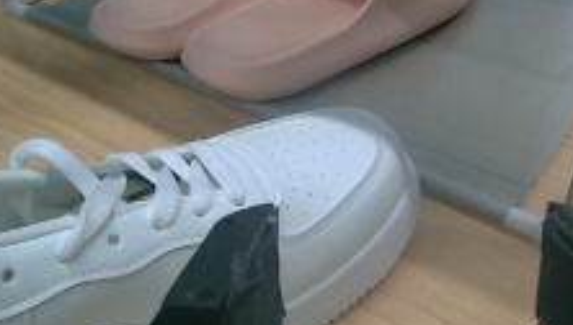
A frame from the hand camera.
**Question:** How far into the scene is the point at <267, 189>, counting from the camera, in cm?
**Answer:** The point at <267, 189> sits about 22.1 centimetres away.

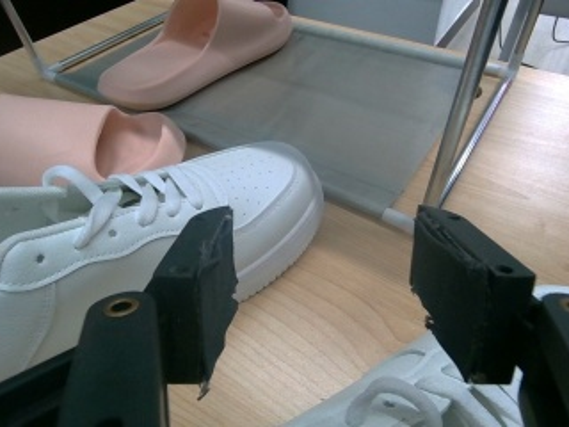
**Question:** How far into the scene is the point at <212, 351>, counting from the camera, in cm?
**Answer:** The point at <212, 351> sits about 8.0 centimetres away.

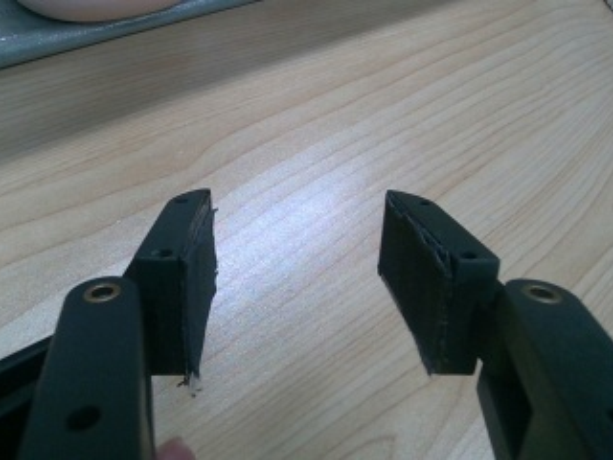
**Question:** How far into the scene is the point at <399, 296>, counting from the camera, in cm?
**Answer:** The point at <399, 296> sits about 10.5 centimetres away.

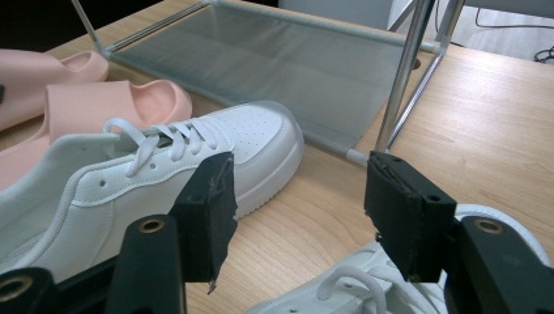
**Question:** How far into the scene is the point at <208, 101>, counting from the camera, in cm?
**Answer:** The point at <208, 101> sits about 37.4 centimetres away.

